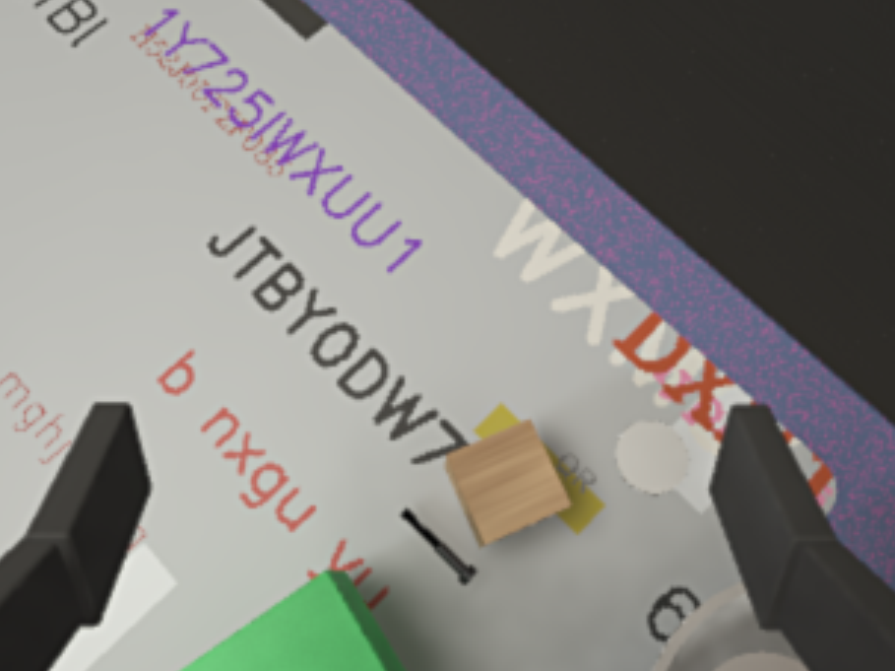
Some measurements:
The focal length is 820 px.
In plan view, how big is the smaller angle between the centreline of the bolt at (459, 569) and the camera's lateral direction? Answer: 43°.
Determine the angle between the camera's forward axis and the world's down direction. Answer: 16°.
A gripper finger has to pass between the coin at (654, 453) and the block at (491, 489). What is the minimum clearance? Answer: 0.024m.
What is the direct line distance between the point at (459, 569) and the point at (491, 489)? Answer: 0.032m.
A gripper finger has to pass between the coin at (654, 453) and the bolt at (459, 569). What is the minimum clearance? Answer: 0.055m.
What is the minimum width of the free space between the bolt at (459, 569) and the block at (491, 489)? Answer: 0.005m.
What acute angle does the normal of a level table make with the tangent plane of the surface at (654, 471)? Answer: 90°.
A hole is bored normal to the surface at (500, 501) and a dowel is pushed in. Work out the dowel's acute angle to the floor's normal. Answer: 0°.
